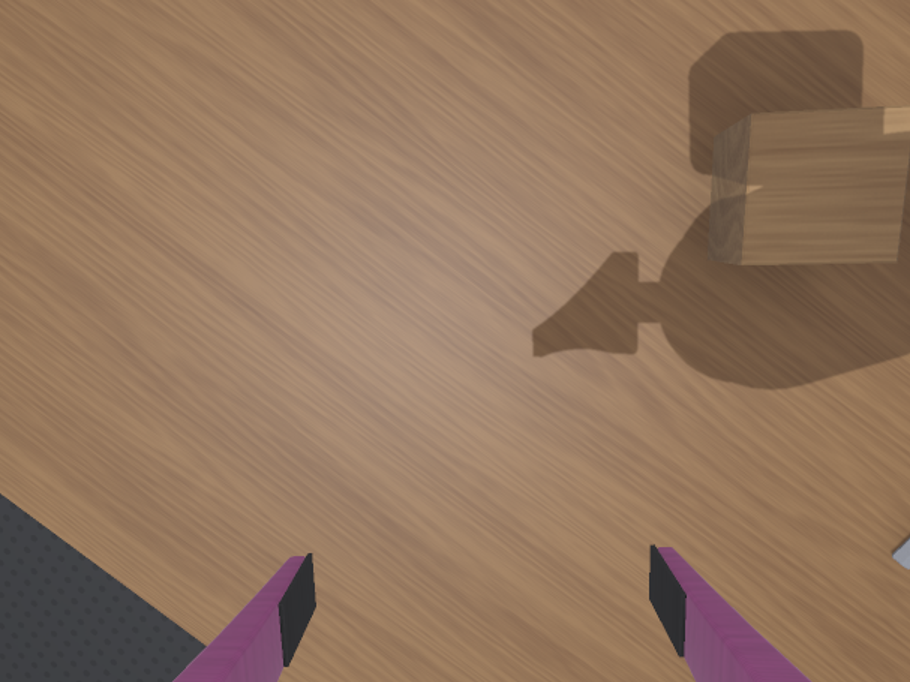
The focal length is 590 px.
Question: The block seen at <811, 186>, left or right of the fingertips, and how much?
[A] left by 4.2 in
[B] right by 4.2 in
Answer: B

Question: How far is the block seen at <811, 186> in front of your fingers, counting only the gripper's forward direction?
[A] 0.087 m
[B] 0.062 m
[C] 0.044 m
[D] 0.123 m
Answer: A

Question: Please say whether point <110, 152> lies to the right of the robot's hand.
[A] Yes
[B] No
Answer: B

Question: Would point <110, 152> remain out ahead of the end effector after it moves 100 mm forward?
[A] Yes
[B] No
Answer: A

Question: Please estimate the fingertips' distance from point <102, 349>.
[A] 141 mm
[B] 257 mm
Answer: B

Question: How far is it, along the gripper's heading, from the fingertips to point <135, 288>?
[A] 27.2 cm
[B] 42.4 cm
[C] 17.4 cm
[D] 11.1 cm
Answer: C

